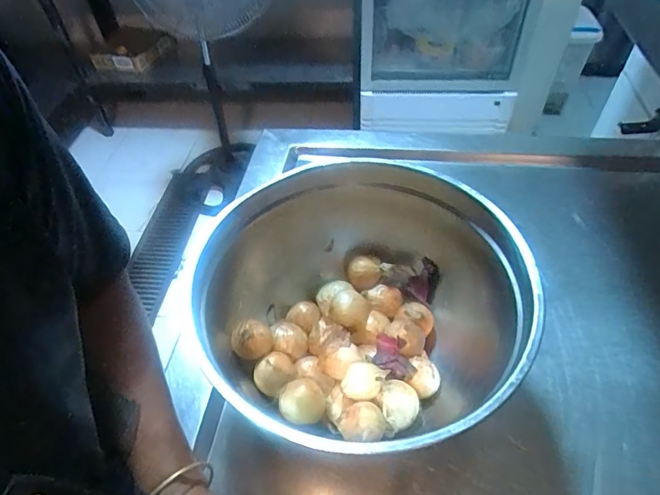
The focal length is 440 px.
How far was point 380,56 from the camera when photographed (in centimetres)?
187.7

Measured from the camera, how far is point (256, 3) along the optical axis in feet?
5.533

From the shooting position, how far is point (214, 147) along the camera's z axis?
1.963 meters

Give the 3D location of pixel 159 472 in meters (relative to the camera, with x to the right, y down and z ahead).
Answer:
(-0.140, 0.185, 0.355)

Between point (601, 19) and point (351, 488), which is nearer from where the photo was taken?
point (351, 488)

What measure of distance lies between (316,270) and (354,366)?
6.62 inches

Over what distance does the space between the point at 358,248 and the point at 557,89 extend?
2278 millimetres

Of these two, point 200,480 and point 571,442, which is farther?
point 571,442

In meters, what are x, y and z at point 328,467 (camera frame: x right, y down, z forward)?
(-0.002, 0.227, 0.455)

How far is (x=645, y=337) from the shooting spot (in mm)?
526

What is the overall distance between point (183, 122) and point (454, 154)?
62.51 inches

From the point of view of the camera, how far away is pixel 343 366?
1.451 feet

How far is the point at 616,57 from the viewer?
237.1 cm

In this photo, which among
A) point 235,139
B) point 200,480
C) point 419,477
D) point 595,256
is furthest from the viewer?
point 235,139

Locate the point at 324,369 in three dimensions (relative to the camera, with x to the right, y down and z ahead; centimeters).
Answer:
(-0.6, 12.5, 45.2)

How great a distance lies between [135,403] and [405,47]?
1763mm

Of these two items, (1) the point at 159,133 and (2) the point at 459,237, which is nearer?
(2) the point at 459,237

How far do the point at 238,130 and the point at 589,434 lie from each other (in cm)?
176.4

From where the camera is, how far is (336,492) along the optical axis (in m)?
0.444

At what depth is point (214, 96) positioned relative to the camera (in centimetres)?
193.2

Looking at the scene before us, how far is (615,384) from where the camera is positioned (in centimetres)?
49.7

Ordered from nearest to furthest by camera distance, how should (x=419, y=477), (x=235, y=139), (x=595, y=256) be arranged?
(x=419, y=477), (x=595, y=256), (x=235, y=139)

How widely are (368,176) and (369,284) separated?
0.131 m
